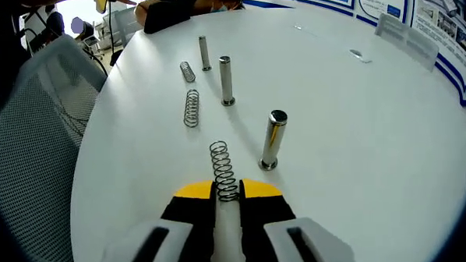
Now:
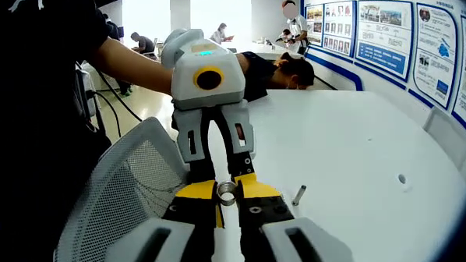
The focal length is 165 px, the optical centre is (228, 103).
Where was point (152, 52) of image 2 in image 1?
[92, 35]
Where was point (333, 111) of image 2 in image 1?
[260, 17]
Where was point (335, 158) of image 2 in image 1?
[260, 38]
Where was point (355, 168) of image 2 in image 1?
[287, 43]
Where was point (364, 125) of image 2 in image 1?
[297, 22]
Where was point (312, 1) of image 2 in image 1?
out of view
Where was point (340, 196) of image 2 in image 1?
[270, 61]
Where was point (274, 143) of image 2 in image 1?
[189, 40]
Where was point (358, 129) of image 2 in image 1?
[289, 24]
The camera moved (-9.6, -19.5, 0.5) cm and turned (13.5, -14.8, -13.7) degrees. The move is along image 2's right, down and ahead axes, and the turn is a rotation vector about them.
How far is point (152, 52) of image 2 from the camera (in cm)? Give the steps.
Match in image 1: (92, 35)
Lens distortion: too large to triangulate
Depth ≈ 354.1 cm
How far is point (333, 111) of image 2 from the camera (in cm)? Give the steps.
Match in image 1: (260, 17)
Lens distortion: too large to triangulate
Depth ≈ 63.2 cm
